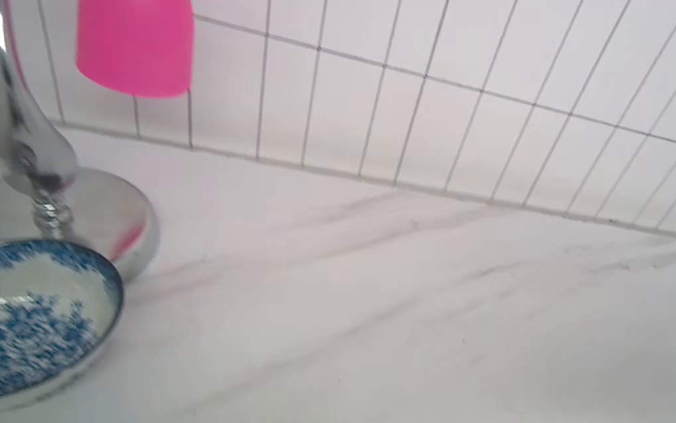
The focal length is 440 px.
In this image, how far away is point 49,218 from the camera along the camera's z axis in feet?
1.344

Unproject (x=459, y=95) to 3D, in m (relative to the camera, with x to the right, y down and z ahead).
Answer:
(0.157, -0.136, 0.552)

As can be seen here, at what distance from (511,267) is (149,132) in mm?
462

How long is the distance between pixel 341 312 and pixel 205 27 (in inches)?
12.46

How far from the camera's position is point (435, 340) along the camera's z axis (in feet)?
1.366

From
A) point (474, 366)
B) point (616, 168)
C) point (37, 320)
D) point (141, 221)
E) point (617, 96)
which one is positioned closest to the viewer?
point (37, 320)

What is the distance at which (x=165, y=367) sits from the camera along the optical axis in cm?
35.3

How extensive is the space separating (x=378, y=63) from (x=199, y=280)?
301 millimetres

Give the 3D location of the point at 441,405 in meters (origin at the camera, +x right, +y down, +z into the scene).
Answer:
(0.091, 0.157, 0.366)

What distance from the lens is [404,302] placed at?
1.456 ft

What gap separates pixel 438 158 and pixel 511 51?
0.518 ft

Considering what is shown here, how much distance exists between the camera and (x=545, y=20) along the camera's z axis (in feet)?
1.634

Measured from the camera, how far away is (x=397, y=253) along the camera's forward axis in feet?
1.632

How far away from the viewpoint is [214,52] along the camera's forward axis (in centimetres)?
52.3

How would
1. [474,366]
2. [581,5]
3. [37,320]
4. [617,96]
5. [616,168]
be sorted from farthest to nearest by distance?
[616,168]
[617,96]
[581,5]
[474,366]
[37,320]

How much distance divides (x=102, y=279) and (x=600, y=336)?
488 millimetres

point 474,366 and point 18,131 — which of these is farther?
point 474,366

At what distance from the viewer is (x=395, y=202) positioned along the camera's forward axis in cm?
56.7

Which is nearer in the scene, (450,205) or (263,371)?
(263,371)

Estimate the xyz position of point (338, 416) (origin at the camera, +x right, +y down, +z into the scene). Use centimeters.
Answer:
(0.3, 15.1, 34.5)

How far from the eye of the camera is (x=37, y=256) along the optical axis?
36.4 centimetres

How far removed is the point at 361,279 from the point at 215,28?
29.4 centimetres
